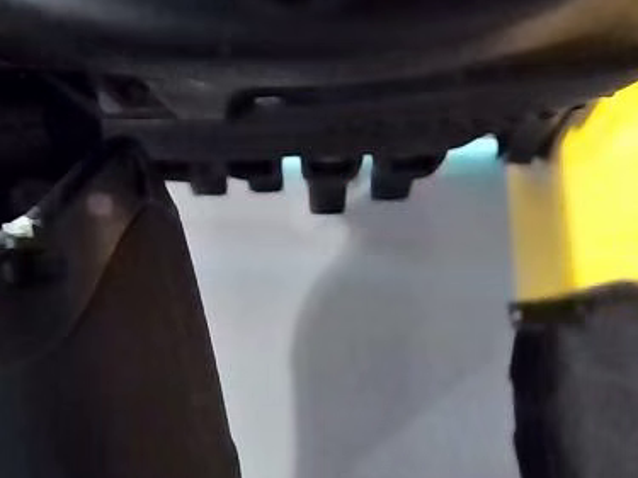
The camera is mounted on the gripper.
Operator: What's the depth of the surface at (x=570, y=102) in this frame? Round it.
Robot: 8 cm.
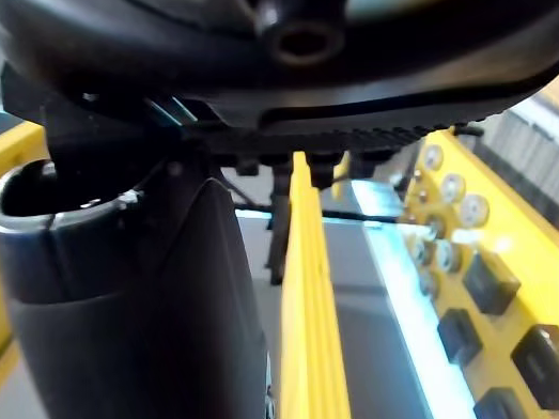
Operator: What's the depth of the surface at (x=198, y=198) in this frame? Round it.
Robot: 6 cm.
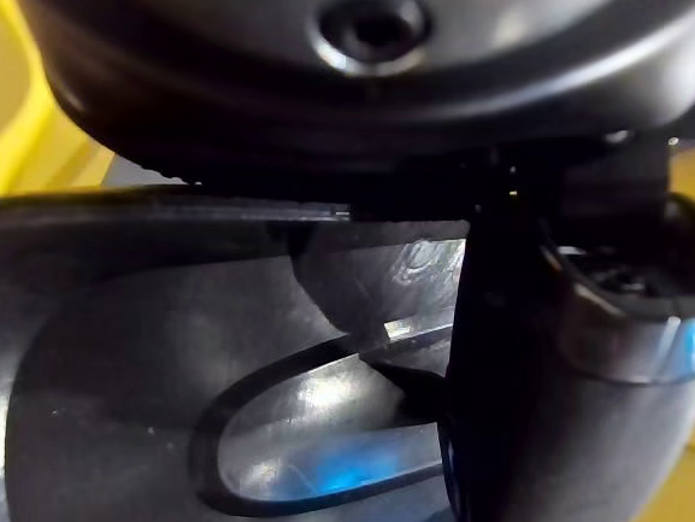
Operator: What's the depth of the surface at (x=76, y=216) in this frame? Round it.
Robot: 7 cm.
